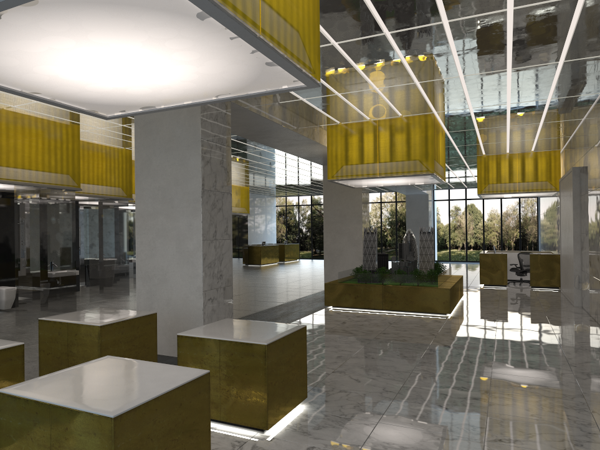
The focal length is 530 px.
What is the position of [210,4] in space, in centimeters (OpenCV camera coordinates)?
(-62, -157, 375)

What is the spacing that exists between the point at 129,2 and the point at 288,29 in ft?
6.42

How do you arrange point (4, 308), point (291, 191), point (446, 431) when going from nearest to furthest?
point (446, 431) < point (4, 308) < point (291, 191)

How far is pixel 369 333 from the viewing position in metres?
13.8

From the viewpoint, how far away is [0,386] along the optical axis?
563 cm

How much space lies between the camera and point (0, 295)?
15124 mm

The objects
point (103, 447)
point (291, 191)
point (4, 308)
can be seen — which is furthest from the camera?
point (291, 191)

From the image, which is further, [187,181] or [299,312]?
[299,312]

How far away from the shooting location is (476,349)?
1245 cm

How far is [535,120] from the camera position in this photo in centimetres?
1875

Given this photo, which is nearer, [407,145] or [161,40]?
[161,40]

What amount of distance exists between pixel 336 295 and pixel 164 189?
29.0ft

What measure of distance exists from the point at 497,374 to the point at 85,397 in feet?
26.6

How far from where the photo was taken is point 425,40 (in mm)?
10352

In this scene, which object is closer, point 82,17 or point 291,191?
point 82,17

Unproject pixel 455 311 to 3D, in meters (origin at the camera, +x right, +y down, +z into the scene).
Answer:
(4.65, 2.70, 18.24)

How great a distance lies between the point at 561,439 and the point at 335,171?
447 inches

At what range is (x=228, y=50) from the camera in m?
4.80

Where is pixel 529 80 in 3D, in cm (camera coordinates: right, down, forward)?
(504, -326, 1373)

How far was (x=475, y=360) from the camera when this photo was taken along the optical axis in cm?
1137

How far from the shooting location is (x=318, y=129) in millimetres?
17745

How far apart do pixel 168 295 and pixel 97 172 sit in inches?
391

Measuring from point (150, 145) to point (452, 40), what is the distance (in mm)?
5936
